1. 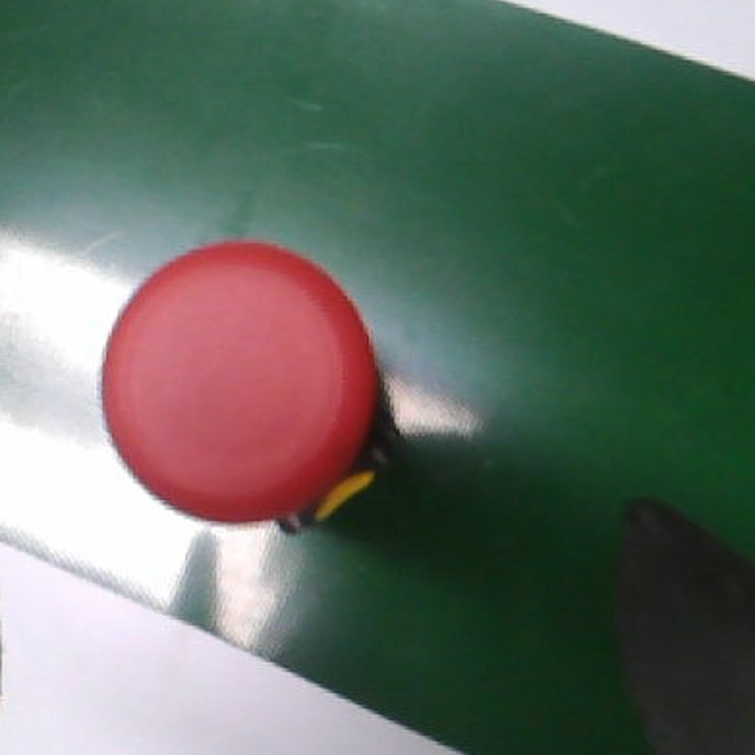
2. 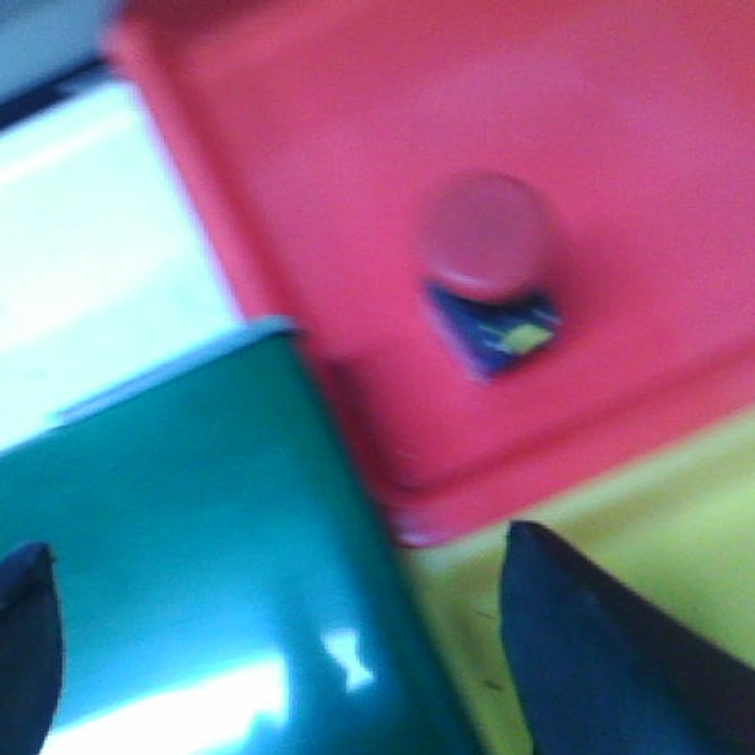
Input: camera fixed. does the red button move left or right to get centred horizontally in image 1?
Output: right
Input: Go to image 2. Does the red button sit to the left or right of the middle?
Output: right
